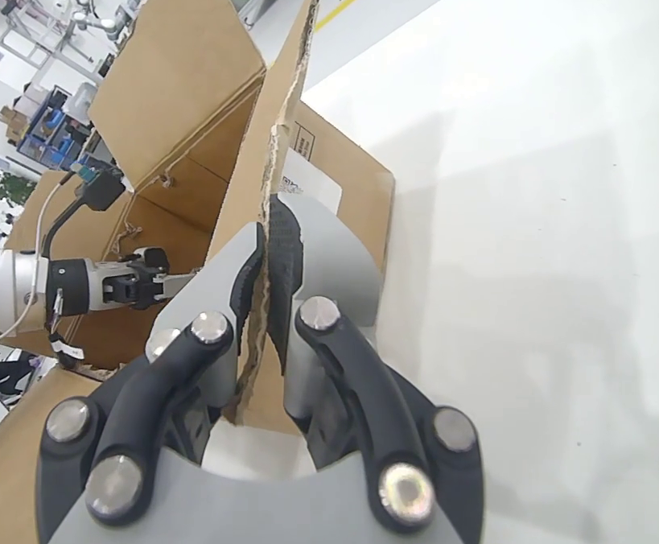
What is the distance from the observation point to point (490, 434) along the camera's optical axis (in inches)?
9.47

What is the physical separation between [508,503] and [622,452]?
0.061 metres

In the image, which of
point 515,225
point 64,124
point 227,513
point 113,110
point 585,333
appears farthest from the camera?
point 64,124

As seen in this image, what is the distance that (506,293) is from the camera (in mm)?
265

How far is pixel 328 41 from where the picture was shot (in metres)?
2.097

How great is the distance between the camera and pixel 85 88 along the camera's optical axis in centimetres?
485.8

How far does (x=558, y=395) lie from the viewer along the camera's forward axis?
22.5 cm

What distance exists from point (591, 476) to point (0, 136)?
7.693 metres

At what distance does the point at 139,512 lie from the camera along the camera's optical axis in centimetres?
5.7

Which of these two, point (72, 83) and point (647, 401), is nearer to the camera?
point (647, 401)

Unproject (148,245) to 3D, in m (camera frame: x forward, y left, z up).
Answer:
(0.462, 0.235, 0.030)

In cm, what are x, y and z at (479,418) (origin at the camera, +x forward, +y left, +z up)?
(24.7, -8.5, -8.6)

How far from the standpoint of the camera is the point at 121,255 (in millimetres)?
438

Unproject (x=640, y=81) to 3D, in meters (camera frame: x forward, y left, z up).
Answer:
(0.252, -0.198, 0.119)

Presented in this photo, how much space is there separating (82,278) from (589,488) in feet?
1.280

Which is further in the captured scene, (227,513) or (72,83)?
(72,83)

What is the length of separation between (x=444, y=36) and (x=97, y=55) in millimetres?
6649

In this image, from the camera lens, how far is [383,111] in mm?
431

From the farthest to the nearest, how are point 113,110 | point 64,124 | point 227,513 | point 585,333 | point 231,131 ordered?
point 64,124
point 113,110
point 231,131
point 585,333
point 227,513

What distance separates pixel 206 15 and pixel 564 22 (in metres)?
0.287

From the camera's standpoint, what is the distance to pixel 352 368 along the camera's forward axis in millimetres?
80

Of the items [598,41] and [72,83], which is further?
[72,83]

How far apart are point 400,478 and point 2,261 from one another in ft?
1.243
